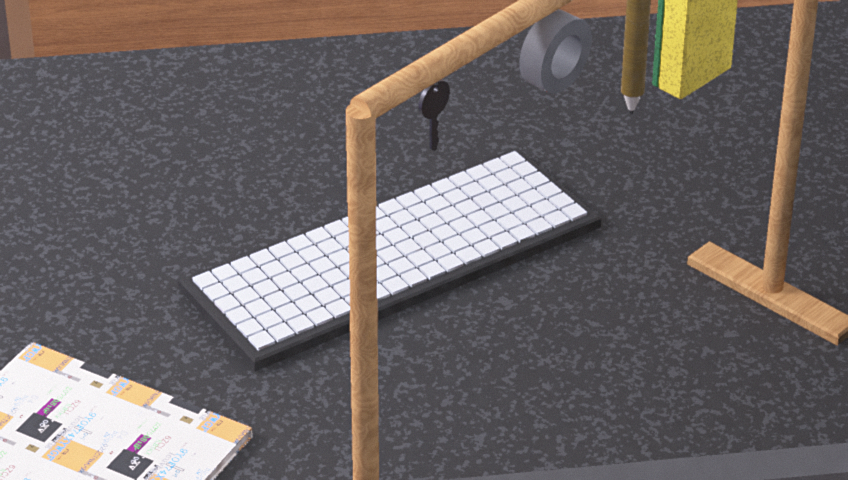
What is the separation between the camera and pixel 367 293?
1.610 meters

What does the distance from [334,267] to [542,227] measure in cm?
19.1

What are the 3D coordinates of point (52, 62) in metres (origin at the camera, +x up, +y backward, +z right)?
(0.174, -2.376, -0.364)

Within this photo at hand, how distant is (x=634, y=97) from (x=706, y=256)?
1.224ft

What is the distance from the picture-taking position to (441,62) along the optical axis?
5.123 feet

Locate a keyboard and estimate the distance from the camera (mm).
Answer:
[414,256], 2108 mm

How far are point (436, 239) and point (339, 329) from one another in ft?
0.462

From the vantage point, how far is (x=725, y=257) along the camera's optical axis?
211.7 cm

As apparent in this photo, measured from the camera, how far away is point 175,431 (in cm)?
193.8

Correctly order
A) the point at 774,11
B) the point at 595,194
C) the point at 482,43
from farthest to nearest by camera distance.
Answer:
1. the point at 774,11
2. the point at 595,194
3. the point at 482,43

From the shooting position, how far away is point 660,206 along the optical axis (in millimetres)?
2195

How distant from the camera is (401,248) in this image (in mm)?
2117

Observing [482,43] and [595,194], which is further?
[595,194]

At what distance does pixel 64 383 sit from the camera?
1.983m

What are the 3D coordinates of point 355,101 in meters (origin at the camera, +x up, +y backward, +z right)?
(0.087, -1.529, -0.043)

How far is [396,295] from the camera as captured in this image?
6.793ft

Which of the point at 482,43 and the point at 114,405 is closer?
the point at 482,43

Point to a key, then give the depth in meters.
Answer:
[433,107], 1.588 meters

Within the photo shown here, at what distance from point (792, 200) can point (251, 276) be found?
465 mm
